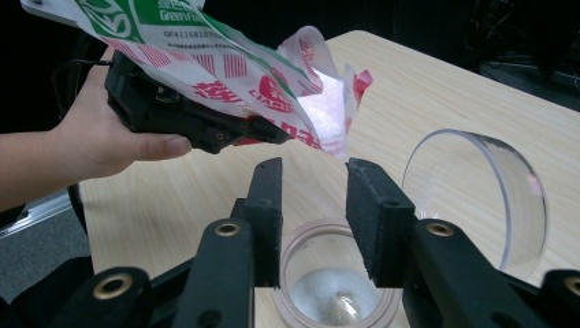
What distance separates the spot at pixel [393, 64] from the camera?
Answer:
0.528 m
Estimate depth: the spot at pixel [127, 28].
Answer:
0.124 m
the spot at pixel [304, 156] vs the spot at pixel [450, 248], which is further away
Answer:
the spot at pixel [304, 156]
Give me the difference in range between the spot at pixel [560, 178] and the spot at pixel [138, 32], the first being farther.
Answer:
0.196 m
